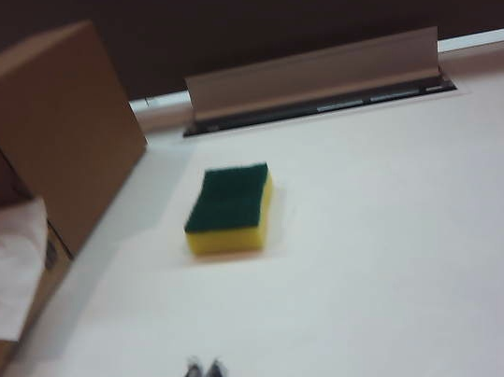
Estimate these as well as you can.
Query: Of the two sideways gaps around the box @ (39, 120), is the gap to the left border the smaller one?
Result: Yes.
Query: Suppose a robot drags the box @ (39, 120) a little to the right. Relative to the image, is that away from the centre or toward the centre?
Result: Toward the centre.
